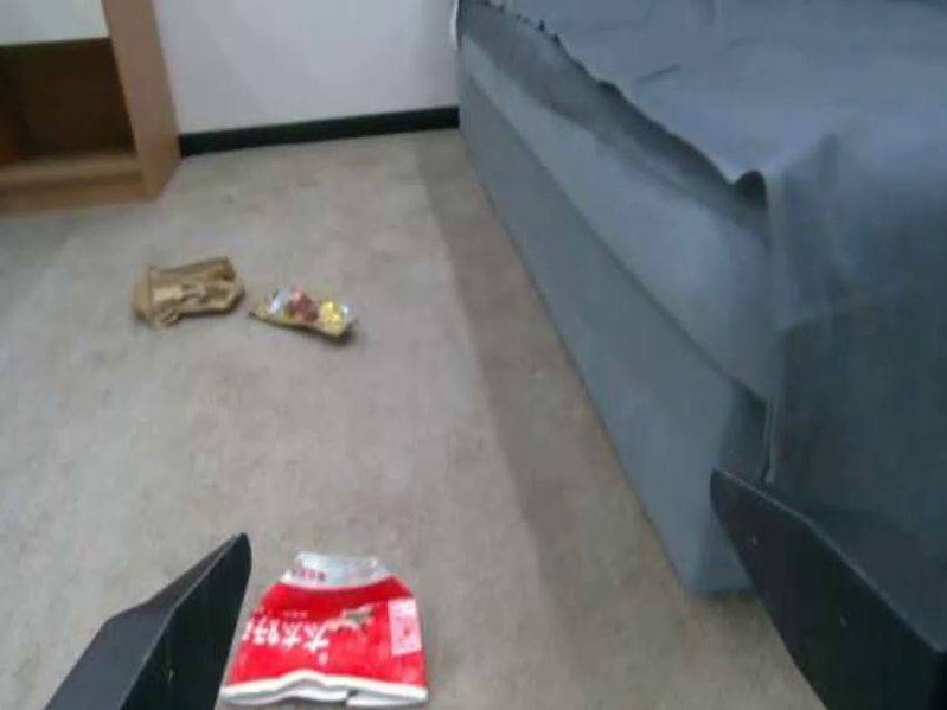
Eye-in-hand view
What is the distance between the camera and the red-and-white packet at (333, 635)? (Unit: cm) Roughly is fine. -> Estimated at 50 cm.
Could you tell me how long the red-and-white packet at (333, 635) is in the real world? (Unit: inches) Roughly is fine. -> around 6 in
